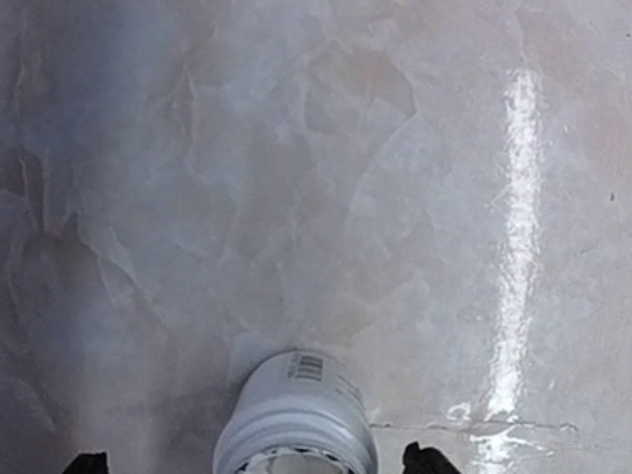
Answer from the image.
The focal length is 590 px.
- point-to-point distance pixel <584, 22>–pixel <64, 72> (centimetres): 16
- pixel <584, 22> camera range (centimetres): 16
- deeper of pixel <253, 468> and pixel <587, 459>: pixel <587, 459>
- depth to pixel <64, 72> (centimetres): 15
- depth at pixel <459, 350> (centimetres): 15
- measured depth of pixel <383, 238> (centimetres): 15
